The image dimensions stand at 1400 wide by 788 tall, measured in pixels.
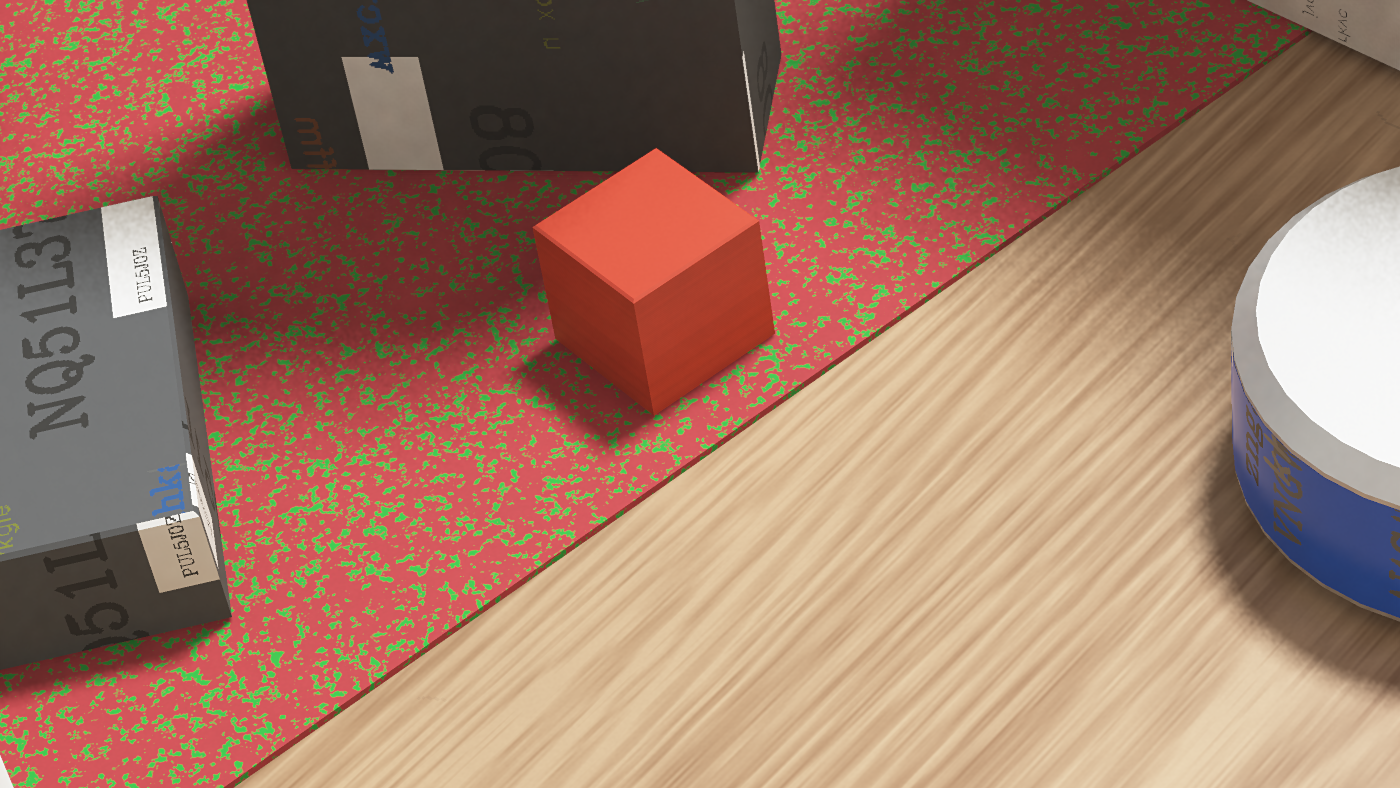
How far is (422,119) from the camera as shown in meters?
0.653

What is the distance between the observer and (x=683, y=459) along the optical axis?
0.600m

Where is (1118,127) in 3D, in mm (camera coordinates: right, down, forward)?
(79, -50, 648)

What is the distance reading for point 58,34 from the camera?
70.7cm

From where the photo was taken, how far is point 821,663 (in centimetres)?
56.6

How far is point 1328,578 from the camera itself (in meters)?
0.556

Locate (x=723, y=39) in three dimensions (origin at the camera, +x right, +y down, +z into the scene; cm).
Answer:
(0.4, -6.5, 62.8)

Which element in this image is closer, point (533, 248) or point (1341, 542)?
point (1341, 542)

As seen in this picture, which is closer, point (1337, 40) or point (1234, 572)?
point (1234, 572)

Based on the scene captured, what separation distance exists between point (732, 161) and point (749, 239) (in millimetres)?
51

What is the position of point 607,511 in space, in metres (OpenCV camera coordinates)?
(-0.016, 0.020, 0.593)

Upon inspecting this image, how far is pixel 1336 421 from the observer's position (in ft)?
1.779

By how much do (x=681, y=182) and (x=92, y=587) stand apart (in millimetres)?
125

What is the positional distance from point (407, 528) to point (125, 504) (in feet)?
0.170

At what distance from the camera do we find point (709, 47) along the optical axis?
63.0cm

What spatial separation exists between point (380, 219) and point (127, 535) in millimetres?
109

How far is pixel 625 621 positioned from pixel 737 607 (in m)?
0.019

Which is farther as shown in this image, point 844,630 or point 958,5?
point 958,5

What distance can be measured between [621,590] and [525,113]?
11.0 centimetres

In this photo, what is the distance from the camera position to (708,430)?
0.604 meters

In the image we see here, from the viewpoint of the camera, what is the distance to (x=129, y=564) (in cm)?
57.2
